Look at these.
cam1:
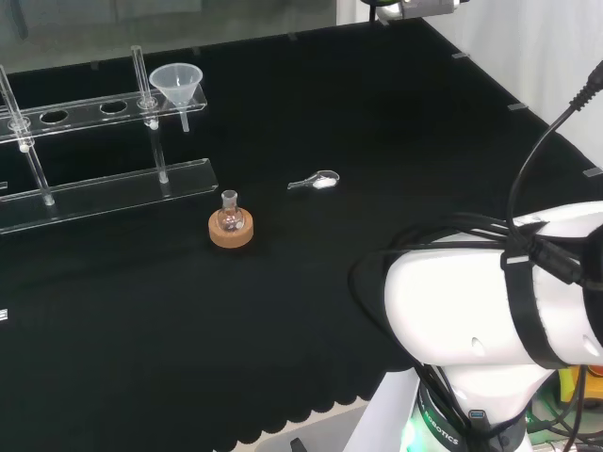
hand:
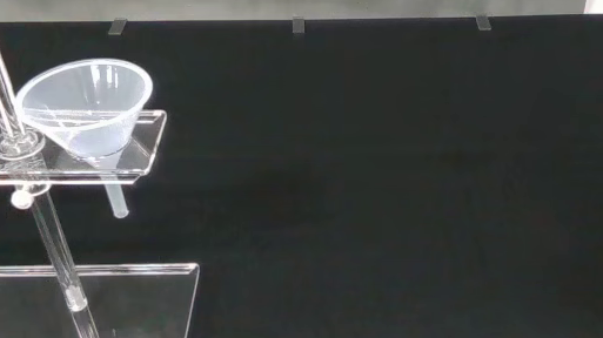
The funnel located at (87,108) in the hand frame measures 7.7 cm across.
